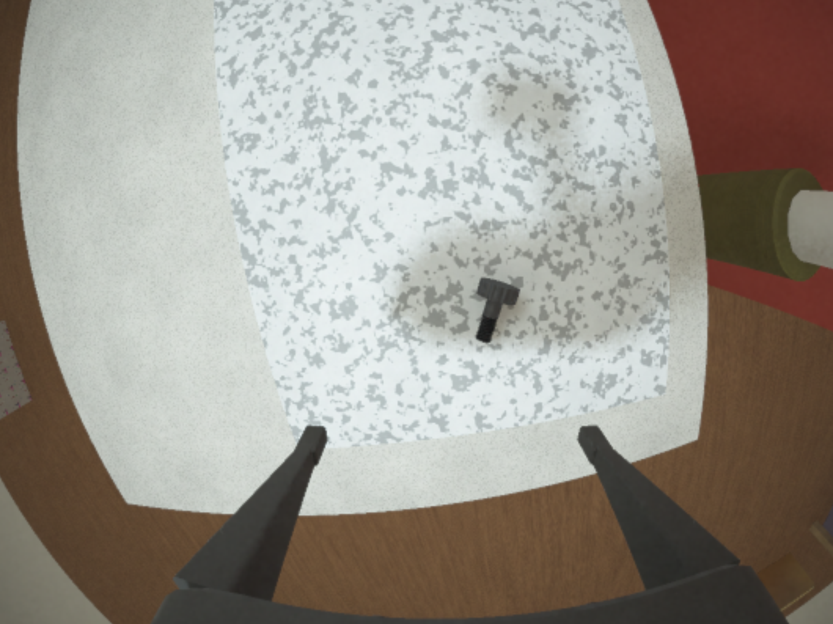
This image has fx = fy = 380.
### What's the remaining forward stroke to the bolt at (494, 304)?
0.093 metres

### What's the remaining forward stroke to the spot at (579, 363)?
0.106 metres

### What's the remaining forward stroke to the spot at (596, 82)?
0.113 metres

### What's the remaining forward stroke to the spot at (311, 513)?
0.108 metres

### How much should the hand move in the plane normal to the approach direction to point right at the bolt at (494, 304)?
right 0.027 metres / up 0.024 metres

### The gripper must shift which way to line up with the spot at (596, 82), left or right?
right

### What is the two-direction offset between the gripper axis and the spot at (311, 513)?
left 0.109 metres / down 0.165 metres

